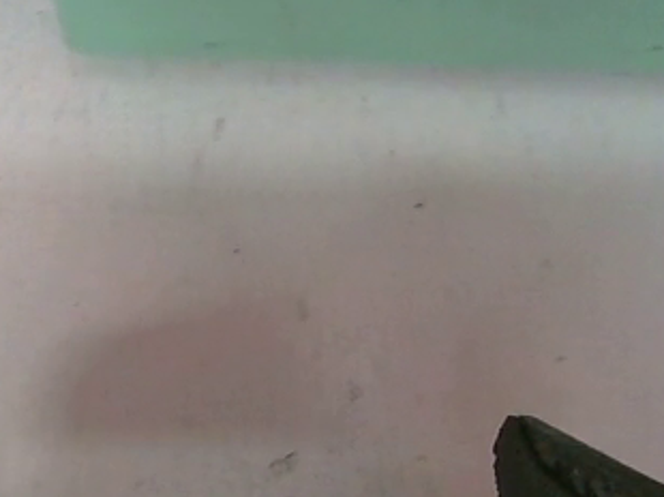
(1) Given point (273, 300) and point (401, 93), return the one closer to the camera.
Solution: Point (273, 300)
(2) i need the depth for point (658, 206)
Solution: 0.22 m
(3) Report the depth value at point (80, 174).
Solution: 0.20 m
